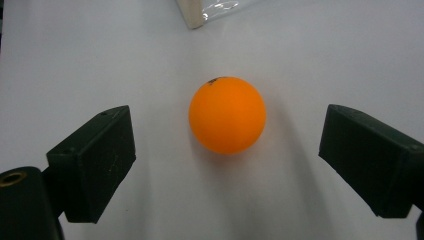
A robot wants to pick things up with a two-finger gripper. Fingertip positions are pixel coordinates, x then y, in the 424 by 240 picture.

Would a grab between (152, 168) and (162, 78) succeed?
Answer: No

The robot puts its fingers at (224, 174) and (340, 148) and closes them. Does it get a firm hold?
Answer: No

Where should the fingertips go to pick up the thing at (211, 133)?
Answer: [[176, 136], [280, 108]]

